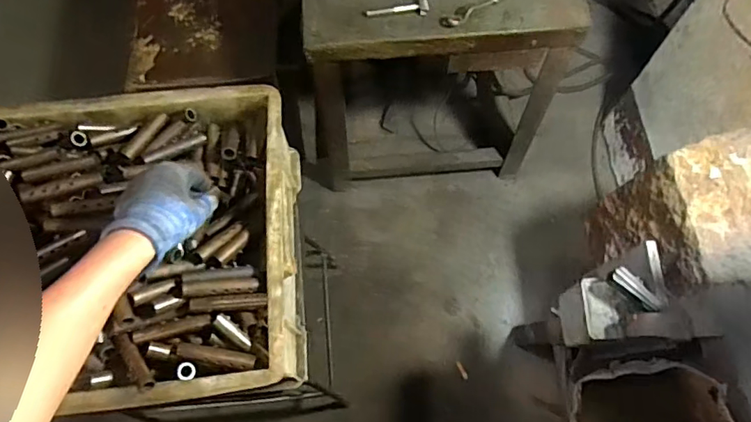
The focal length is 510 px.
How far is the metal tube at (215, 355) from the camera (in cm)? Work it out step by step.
Endpoints: (175, 350), (255, 364)
True size ≈ 8.1 cm
Size in pixels = √((255 - 175)² + (364 - 350)²) = 81 px
Depth = focal length × true size / size in pixels = 510 × 8.1 / 81 = 51.0 cm
